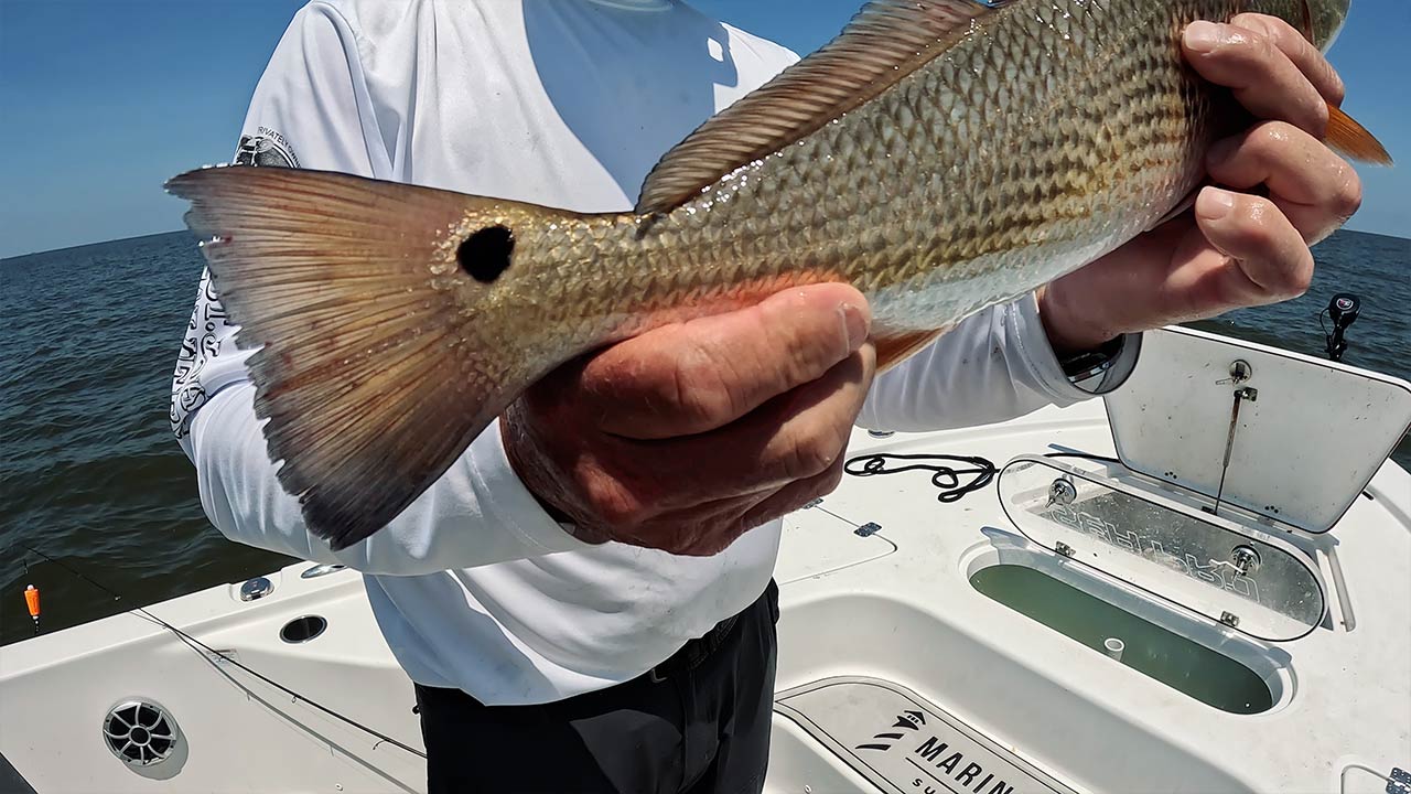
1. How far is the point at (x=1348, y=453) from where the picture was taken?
109.6 centimeters
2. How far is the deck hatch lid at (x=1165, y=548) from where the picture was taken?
116.4 centimeters
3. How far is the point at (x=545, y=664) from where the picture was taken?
53.2 centimeters
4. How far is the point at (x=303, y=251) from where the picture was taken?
33.3 centimeters
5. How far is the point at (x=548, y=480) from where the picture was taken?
40.3 centimeters
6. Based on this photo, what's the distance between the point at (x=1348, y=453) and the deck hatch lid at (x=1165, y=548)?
22.6 centimeters
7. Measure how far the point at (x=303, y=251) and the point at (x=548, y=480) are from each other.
13.4 centimeters
